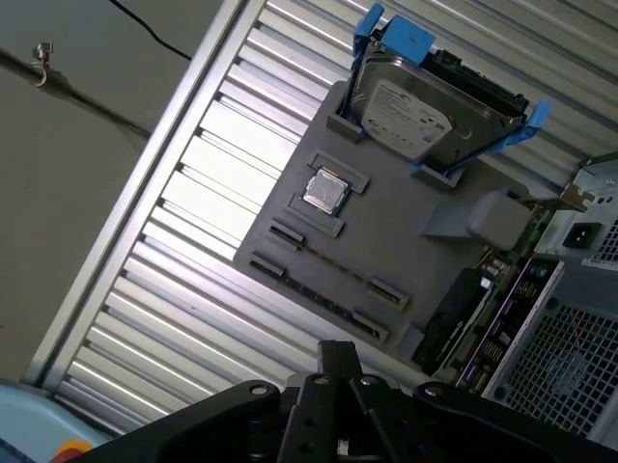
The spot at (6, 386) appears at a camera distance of 13.5 inches.
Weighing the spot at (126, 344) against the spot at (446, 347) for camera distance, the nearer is the spot at (446, 347).
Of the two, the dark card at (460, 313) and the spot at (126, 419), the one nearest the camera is the dark card at (460, 313).
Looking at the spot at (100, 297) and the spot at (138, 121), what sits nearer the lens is the spot at (100, 297).
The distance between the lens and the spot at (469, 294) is 11.6 inches.
